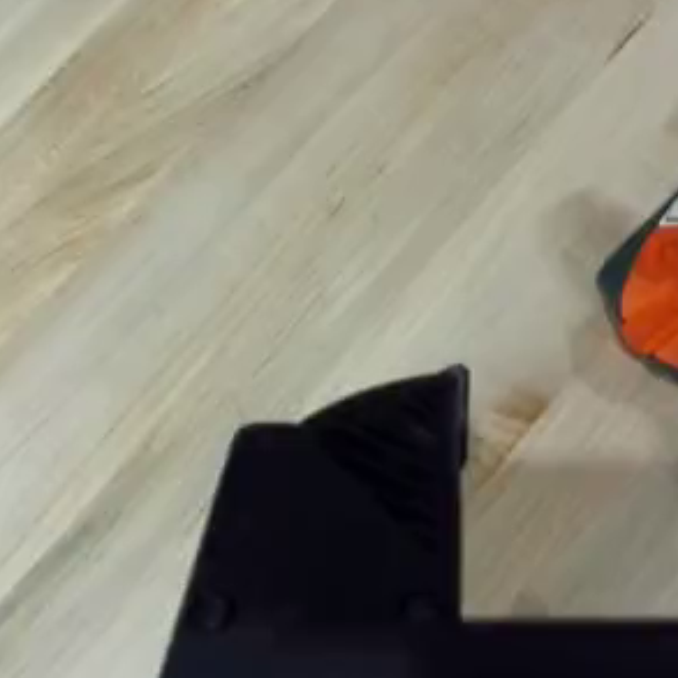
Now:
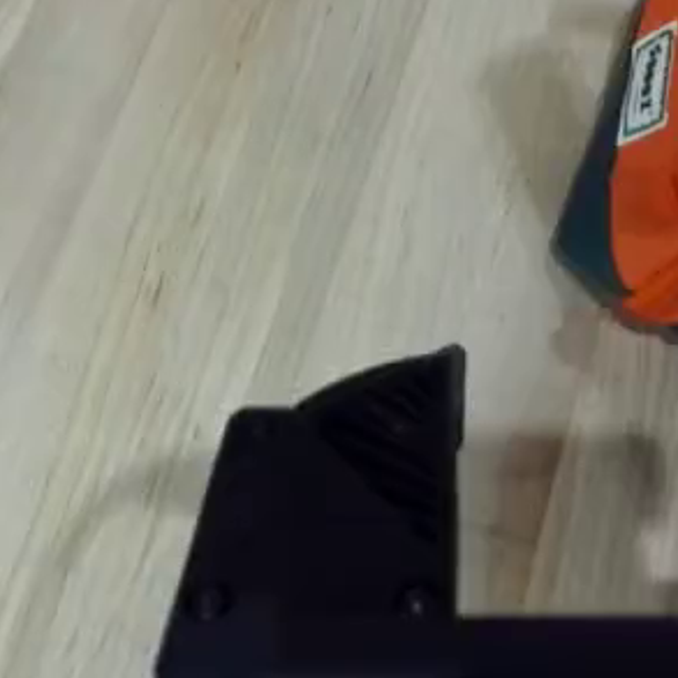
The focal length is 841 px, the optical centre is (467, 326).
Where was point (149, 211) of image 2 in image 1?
[352, 156]
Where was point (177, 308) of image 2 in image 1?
[344, 223]
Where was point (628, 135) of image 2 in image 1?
[667, 221]
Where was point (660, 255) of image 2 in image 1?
[646, 304]
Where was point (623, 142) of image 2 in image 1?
[662, 224]
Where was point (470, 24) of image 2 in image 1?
[609, 107]
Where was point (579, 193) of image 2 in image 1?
[627, 247]
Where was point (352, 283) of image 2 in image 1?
[457, 249]
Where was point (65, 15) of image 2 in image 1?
[352, 12]
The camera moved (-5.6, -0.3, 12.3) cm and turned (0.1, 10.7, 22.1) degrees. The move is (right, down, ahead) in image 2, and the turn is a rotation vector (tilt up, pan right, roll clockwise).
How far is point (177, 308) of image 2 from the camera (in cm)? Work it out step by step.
In image 1: (344, 223)
Lens distortion: small
Corrected for the turn = (344, 223) rotated by (-0.1, -10.7, -22.1) degrees = (149, 307)
Shift in x = 149 − 177 = -28 px
Pixels from centre = 149 − 467 = -318 px
Depth = (focal length × move right − pixels from centre × move ahead) ÷ shift = (841 × (-5.6) − (-318) × 12.3) ÷ (-28) = (-4709.6 − (-3911.4)) ÷ (-28) = -798.2 ÷ (-28) = 28.5 cm
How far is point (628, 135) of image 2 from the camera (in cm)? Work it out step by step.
In image 1: (667, 221)
Lens distortion: small
Corrected for the turn = (667, 221) rotated by (-0.1, -10.7, -22.1) degrees = (458, 188)
Shift in x = 458 − 628 = -170 px
Pixels from centre = 458 − 467 = -9 px
Depth = (focal length × move right − pixels from centre × move ahead) ÷ shift = (841 × (-5.6) − (-9) × 12.3) ÷ (-170) = (-4709.6 − (-110.7)) ÷ (-170) = -4598.9 ÷ (-170) = 27.1 cm
